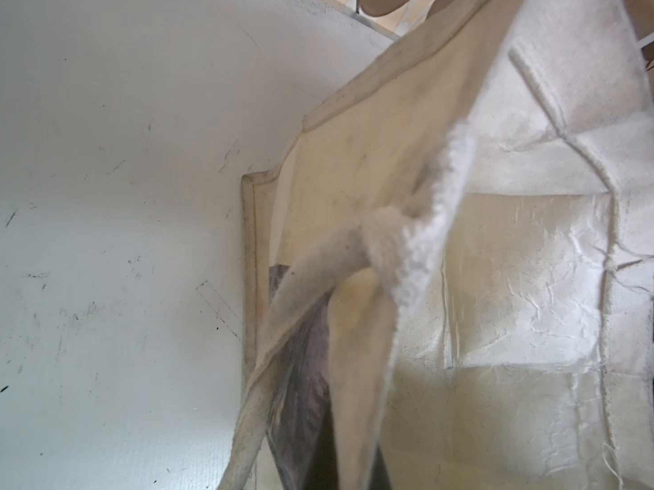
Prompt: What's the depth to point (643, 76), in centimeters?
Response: About 11.3 centimeters.

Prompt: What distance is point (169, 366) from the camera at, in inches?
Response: 10.8 inches or so.

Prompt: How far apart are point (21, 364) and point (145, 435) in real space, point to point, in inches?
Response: They're about 4.0 inches apart.

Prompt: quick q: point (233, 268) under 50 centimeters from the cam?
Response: yes

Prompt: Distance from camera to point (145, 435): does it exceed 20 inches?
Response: no

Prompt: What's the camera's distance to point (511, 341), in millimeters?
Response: Around 254 millimeters.

